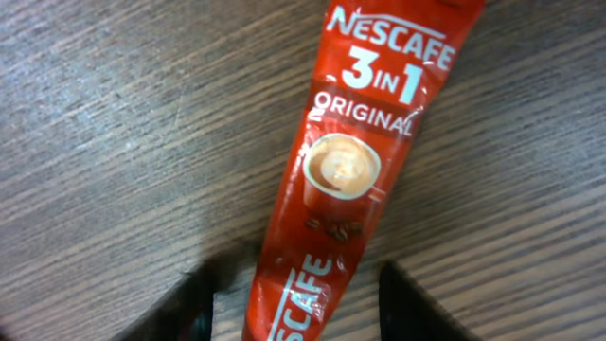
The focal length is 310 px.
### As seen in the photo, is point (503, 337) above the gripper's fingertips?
no

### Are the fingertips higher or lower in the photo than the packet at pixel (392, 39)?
lower

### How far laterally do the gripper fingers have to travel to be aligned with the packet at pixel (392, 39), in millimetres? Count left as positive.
-21

